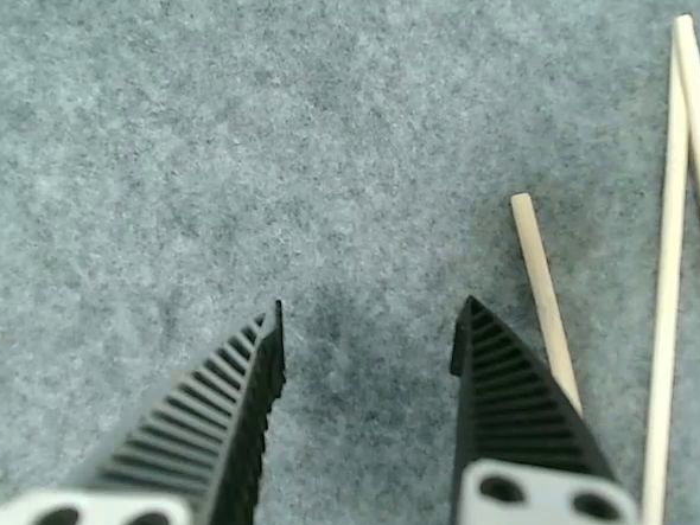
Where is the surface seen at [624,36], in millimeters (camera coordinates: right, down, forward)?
(87, -72, 171)

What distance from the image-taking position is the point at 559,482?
2.94 inches

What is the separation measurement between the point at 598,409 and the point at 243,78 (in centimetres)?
14.5

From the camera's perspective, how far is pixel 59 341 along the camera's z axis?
0.475 feet

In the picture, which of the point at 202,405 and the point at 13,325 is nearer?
the point at 202,405

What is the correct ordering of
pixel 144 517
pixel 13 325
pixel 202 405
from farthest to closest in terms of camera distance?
pixel 13 325 > pixel 202 405 > pixel 144 517

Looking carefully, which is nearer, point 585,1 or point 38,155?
point 38,155

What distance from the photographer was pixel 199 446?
3.29 inches

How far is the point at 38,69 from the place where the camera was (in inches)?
5.77

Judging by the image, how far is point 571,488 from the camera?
0.242ft

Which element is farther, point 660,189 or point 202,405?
point 660,189

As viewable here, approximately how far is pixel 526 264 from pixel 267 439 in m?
0.092

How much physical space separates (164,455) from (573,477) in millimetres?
60

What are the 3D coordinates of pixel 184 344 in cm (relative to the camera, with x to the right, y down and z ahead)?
(-4.6, 2.3, 14.9)

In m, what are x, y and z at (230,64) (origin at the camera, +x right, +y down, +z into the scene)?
(-0.034, -0.057, 0.154)

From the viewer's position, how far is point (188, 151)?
151 millimetres

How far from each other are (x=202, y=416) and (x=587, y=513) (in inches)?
2.38

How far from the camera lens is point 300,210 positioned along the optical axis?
0.508 feet

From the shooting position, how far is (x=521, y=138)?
165 mm

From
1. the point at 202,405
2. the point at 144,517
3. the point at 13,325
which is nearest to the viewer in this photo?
the point at 144,517

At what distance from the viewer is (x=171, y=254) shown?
14.9 cm

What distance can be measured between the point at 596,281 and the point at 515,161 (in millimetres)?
45

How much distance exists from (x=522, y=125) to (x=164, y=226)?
111 millimetres
